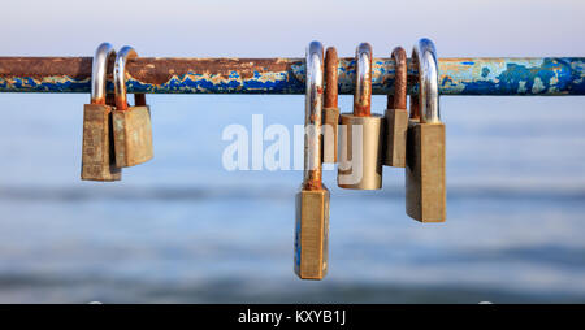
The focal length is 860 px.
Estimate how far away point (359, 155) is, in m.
0.407
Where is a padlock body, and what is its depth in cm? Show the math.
Location: (425, 173)
Edge pixels: (424, 124), (427, 221)
Apparent size = √((427 - 424)² + (221 - 124)²) = 97 px
Physical size ≈ 4.5 cm
Distance from the camera = focal length × physical size / apparent size = 860 × 4.5 / 97 = 39.9 cm
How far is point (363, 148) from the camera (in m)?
0.408
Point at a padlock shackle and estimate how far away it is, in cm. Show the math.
Location: (313, 117)
Edge pixels: (311, 189), (315, 42)
Apparent size = √((315 - 311)² + (189 - 42)²) = 147 px
Physical size ≈ 6.8 cm
Distance from the camera = focal length × physical size / apparent size = 860 × 6.8 / 147 = 39.8 cm
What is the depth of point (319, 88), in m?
0.397
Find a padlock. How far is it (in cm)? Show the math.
Location: (313, 179)
Edge pixels: (311, 278), (313, 42)
Apparent size = √((313 - 311)² + (278 - 42)²) = 236 px
Physical size ≈ 10.9 cm
Distance from the camera = focal length × physical size / apparent size = 860 × 10.9 / 236 = 39.7 cm
